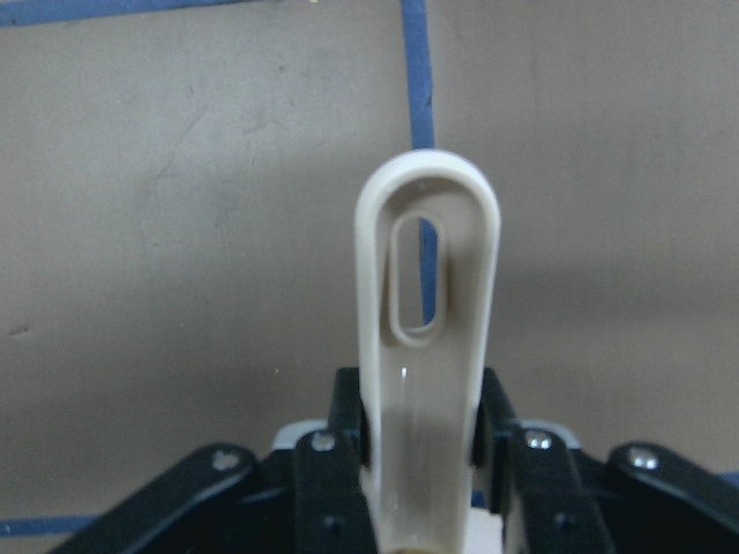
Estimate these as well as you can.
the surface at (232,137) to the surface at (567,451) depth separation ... 13 centimetres.
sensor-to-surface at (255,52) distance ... 23 centimetres.
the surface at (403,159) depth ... 12 centimetres.
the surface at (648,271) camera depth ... 24 centimetres.
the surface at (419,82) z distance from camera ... 23 centimetres.
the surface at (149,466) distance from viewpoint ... 26 centimetres.
